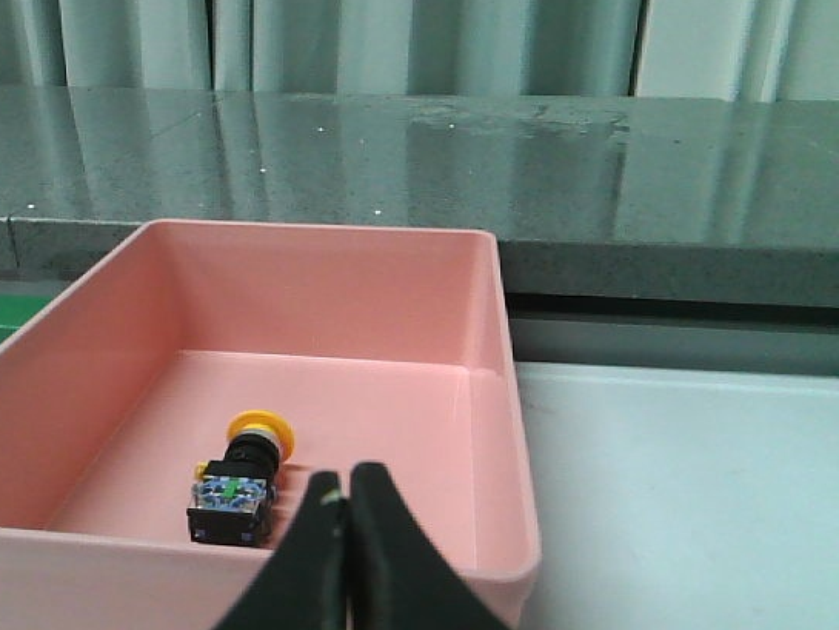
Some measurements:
**Question:** Left or right of the gripper: the pink bin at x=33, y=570?
**Answer:** Pretty sure it's left.

**Question:** From the tips of the fingers, how far forward along the approach axis is the pink bin?
**Answer:** Close to 10.3 cm.

**Question:** Wrist camera view: which way, up or down, to aim the gripper at the pink bin?
**Answer:** Camera frame says down.

